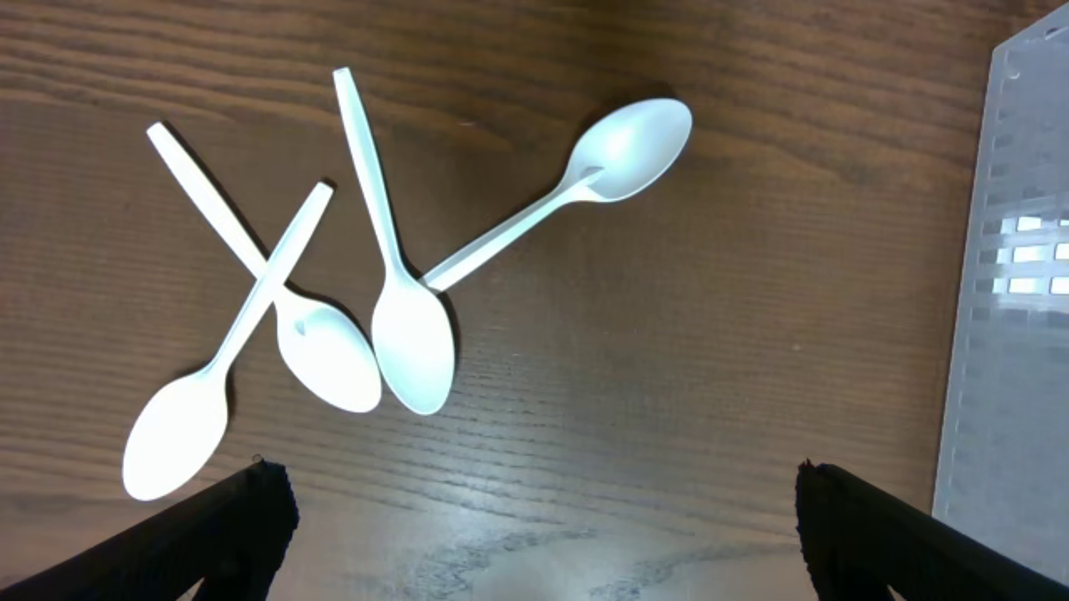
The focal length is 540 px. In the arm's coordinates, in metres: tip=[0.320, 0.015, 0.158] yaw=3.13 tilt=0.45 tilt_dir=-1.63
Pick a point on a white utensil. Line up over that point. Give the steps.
White utensil: pixel (179, 426)
Spot straight below the gripper: (527, 370)
Offset right in the image ~ -0.165 m
Offset up in the image ~ -0.028 m
Image right, in the arm's axes = (cos(yaw), sin(yaw)) = (cos(3.13), sin(3.13)) = (-1.000, 0.012)
Image up, in the arm's axes = (-sin(yaw), cos(yaw)) = (-0.012, -1.000)
Move = offset right * image right + offset up * image up = -0.165 * (-1.000, 0.012) + (-0.028) * (-0.012, -1.000) = (0.165, 0.026) m
Goal = tip + move = (0.320, 0.015) + (0.165, 0.026) = (0.485, 0.041) m
Distance to move = sqrt(0.165**2 + 0.026**2) = 0.167 m
Lined up before the move (within 0.02 m)? 0.167 >= 0.02, so no
